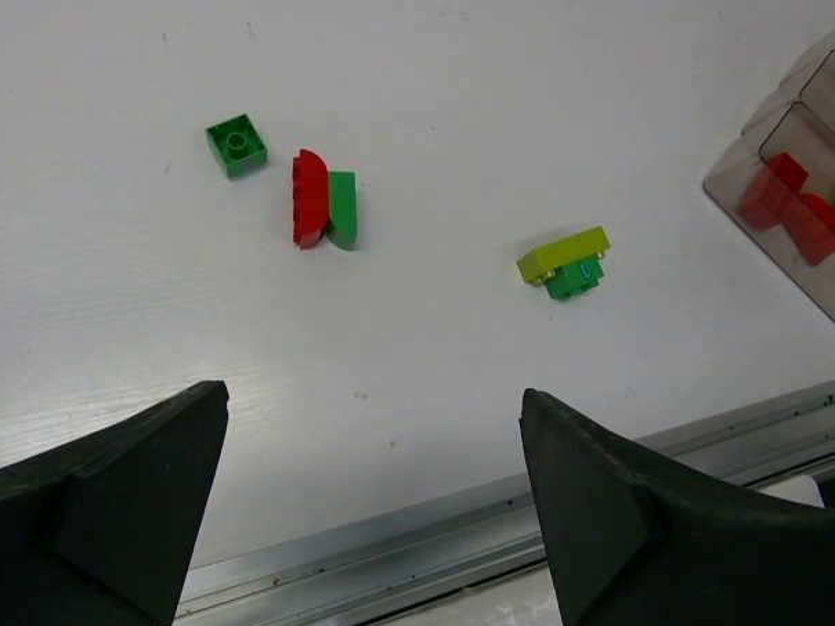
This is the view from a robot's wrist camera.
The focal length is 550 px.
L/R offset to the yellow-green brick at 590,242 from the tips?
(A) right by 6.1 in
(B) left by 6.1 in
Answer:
A
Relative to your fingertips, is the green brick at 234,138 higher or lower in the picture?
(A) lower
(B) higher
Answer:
B
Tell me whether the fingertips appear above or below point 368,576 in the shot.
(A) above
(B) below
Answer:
A
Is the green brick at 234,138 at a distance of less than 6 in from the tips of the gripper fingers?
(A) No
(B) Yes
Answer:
A
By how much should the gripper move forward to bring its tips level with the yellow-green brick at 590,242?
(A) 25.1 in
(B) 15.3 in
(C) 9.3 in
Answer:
C
